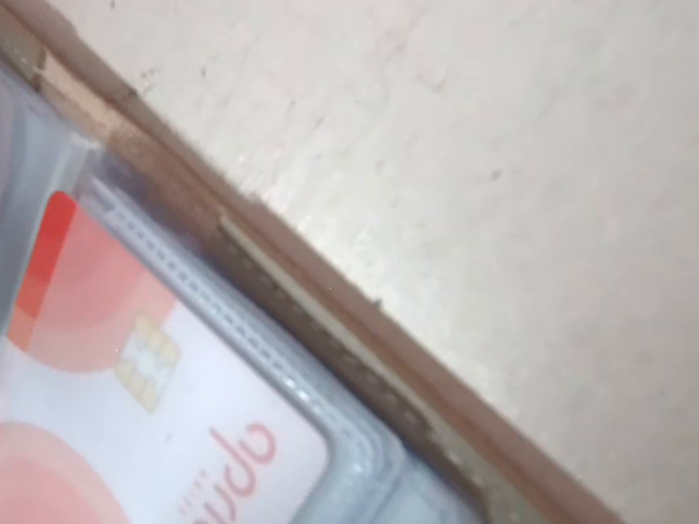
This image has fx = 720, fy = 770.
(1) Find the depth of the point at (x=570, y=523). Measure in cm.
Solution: Roughly 8.0 cm.
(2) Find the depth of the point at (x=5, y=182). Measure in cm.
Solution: Roughly 11.4 cm.
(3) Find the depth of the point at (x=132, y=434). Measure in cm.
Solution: Roughly 9.9 cm.
